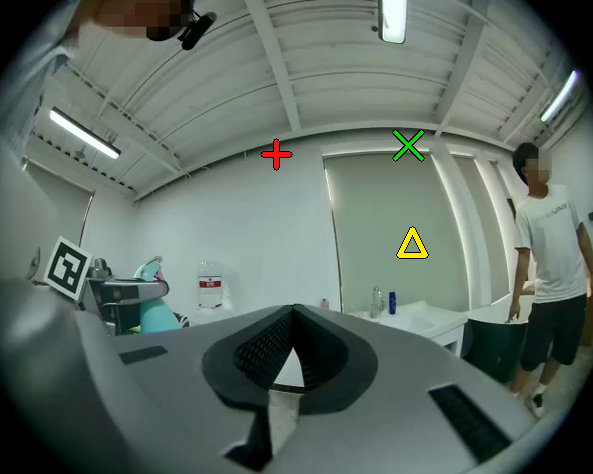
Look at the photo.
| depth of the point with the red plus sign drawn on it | 166 cm |
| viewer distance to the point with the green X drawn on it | 139 cm |
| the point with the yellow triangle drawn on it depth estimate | 126 cm |
